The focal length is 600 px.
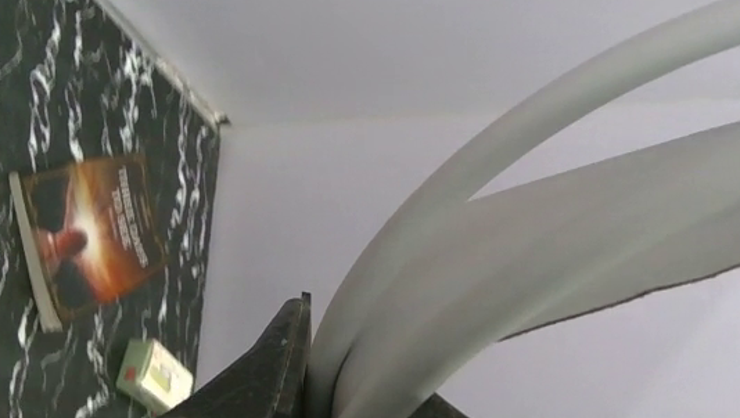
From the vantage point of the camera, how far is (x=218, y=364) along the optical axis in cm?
85.1

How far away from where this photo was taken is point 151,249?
70.7 cm

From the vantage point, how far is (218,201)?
0.932m

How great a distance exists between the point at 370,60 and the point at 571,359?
473 millimetres

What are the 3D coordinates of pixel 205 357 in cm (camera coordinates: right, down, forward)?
(-24.1, 21.8, 85.4)

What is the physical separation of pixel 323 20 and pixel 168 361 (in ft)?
1.488

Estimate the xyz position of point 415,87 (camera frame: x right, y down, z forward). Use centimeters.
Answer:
(6.4, -17.5, 88.5)

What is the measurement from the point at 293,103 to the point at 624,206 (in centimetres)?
86.8

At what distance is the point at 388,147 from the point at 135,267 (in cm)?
43.5

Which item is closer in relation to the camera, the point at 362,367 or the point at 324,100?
the point at 362,367

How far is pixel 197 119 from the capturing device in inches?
34.40

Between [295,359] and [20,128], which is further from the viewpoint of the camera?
[20,128]

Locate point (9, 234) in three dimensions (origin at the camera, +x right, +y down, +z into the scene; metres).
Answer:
(-0.313, 0.022, 0.498)

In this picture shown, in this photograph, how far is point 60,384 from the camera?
54.7 centimetres

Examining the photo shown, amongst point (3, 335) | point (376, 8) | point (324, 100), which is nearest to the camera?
point (3, 335)

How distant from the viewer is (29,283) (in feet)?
1.700

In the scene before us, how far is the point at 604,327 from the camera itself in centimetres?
78.1

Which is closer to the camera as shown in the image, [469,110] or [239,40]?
[239,40]

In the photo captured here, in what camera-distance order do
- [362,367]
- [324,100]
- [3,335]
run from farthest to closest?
[324,100]
[3,335]
[362,367]

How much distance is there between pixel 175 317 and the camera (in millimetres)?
776

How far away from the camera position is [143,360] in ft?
2.114

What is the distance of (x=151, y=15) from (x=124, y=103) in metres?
0.116

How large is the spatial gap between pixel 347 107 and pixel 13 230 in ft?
1.775
